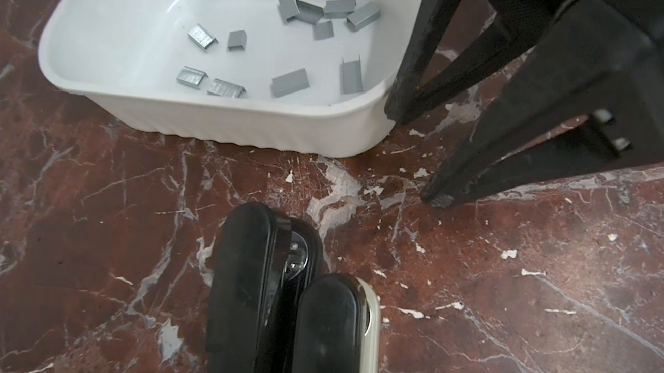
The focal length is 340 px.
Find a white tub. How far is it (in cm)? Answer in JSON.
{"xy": [221, 136], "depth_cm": 23.0}
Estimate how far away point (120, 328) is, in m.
0.215
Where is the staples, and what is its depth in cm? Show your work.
Pixel: (289, 83)
Edges: (271, 89), (307, 77)
Apparent size = √((307 - 271)² + (89 - 77)²) = 38 px
Actual size ≈ 2.8 cm
Depth = focal length × actual size / apparent size = 340 × 2.8 / 38 = 25.1 cm
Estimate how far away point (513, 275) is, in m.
0.190
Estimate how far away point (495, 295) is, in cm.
18.8
